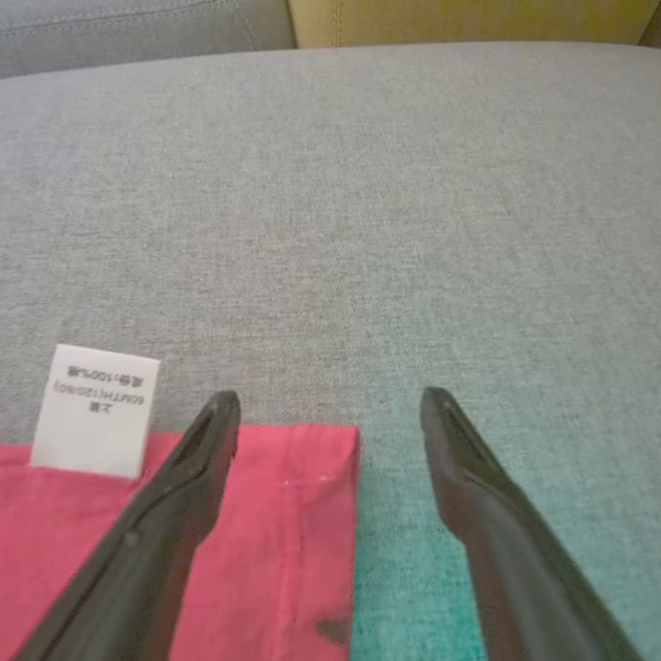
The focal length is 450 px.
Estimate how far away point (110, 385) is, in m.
0.12
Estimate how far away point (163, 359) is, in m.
0.14
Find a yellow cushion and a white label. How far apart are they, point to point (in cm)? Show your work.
Yellow cushion: pixel (332, 21), depth ≈ 36.3 cm
White label: pixel (79, 437), depth ≈ 11.9 cm
Difference across the image ≈ 30.9 cm
Depth difference = 36.3 − 11.9 = 24.4 cm
Distance = √(difference across the image² + depth difference²) = √(30.9² + 24.4²) = 39.4 cm
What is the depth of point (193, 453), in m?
0.09
